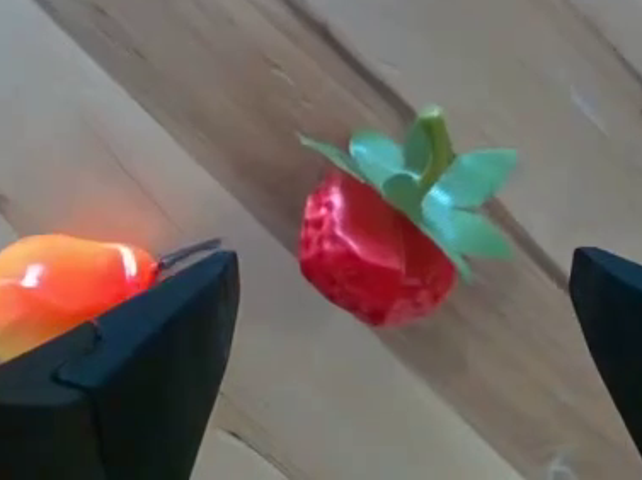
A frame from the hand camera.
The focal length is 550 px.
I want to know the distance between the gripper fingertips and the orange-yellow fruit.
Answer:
74 mm.
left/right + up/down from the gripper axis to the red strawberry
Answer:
7 mm left and 12 mm up.
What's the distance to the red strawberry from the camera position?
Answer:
96 mm.
